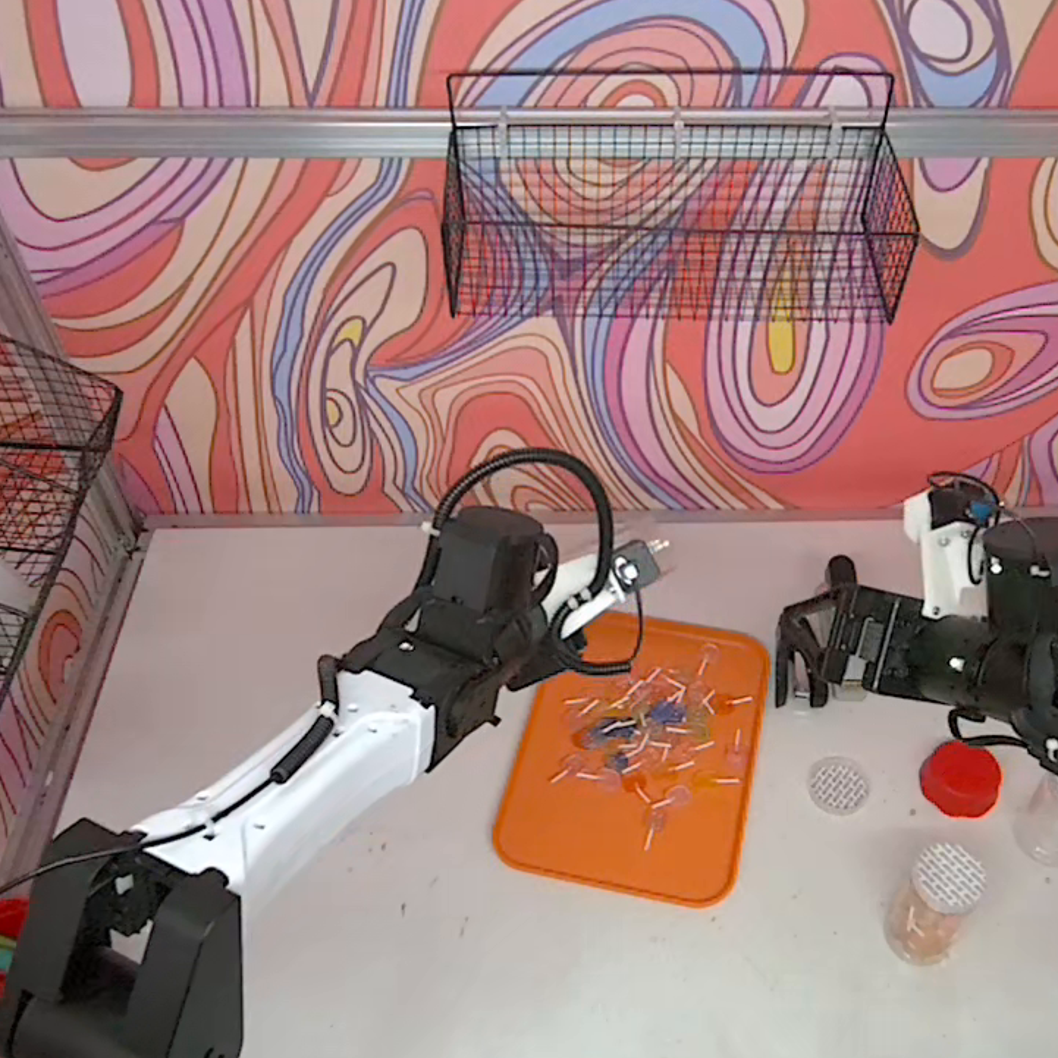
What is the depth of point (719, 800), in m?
0.989
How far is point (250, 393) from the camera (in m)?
1.136
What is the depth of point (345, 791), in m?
0.557
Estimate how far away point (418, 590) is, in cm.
70.2
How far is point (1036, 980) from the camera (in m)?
0.917
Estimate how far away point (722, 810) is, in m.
0.993
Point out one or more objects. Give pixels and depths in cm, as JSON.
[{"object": "black stapler", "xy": [791, 686], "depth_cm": 105.8}]
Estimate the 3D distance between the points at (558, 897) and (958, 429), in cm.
67.4
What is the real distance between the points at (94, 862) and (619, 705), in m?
0.632
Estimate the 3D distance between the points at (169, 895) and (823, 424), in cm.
89.5
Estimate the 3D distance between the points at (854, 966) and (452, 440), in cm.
67.8
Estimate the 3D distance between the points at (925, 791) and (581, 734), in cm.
32.5
